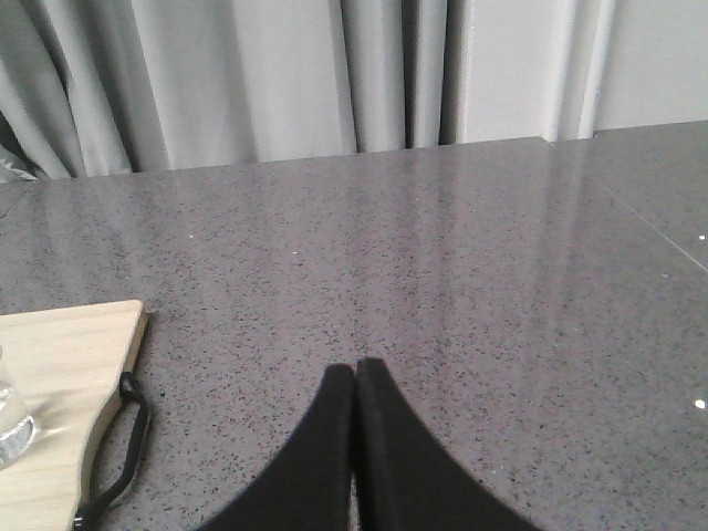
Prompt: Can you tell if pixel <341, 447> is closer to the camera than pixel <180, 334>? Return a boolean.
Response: true

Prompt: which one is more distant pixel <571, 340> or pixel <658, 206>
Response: pixel <658, 206>

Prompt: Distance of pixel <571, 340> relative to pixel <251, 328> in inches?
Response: 9.5

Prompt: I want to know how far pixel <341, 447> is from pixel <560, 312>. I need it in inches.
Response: 15.0

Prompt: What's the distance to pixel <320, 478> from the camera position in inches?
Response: 2.9

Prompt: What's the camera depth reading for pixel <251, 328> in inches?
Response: 16.8

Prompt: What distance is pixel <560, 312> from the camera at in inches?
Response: 16.7

